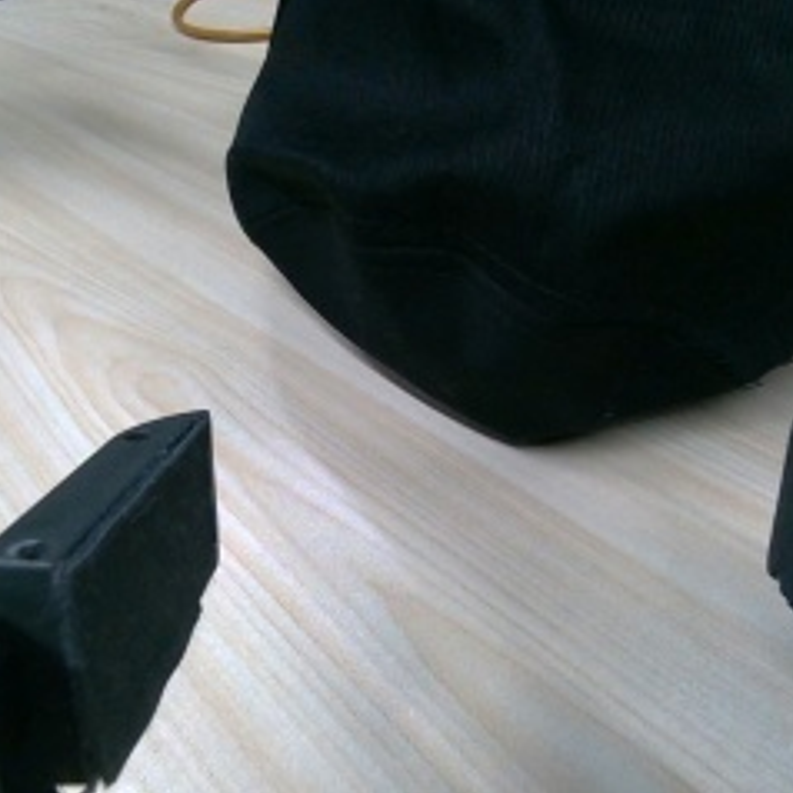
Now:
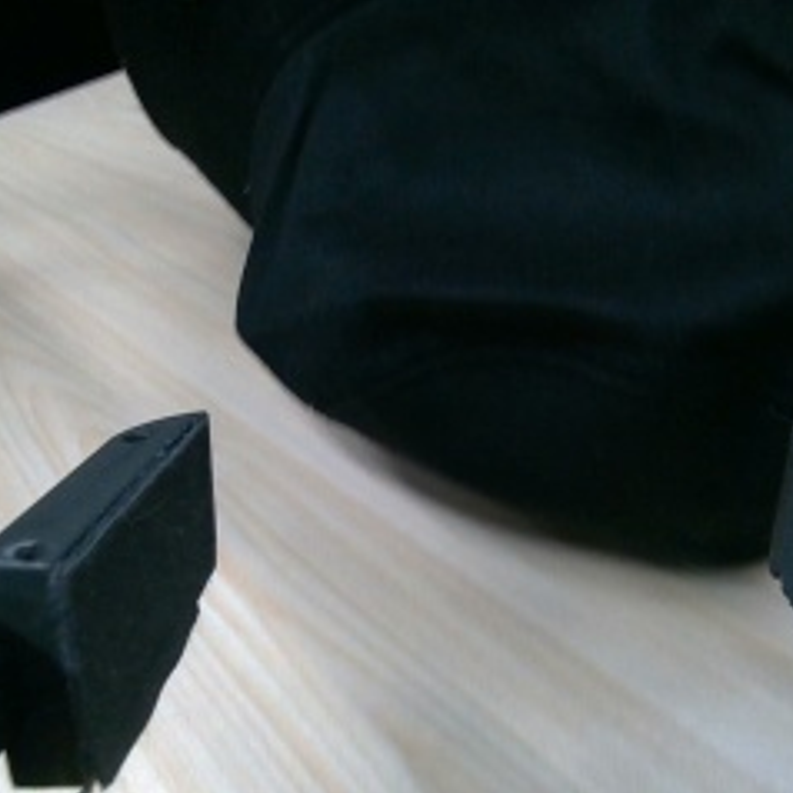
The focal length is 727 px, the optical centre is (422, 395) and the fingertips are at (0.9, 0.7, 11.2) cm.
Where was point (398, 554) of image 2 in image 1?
[379, 423]
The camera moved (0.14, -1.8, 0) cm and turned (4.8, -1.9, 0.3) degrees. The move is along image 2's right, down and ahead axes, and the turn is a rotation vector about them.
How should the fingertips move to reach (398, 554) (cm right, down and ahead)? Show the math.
Match in image 1: (379, 423)
Lens distortion: small
Corrected for the turn = (379, 423) rotated by (-4.8, 1.9, -0.3) degrees = (403, 484)
Shift in y = 484 − 554 = -70 px
Pixels from centre = 484 − 395 = 89 px
Depth = (focal length × move down − pixels from centre × move ahead) ÷ shift = (727 × (-1.8) − 89 × 0) ÷ (-70) = (-1308.6 − 0) ÷ (-70) = -1308.6 ÷ (-70) = 18.7 cm
Right of the camera = (x − centre x) × depth ÷ focal length = (398 − 422) × 18.7 ÷ 727 = -0.6 cm
Down from the camera = (y − centre y) × depth ÷ focal length = (554 − 395) × 18.7 ÷ 727 = 4.1 cm
From the fingertips = (right, down, depth) − fingertips = (-0.6, 4.1, 18.7) − (0.9, 0.7, 11.2) = (-1.5, 3.4, 7.5) cm
Would the fingertips close on that exact spot? no
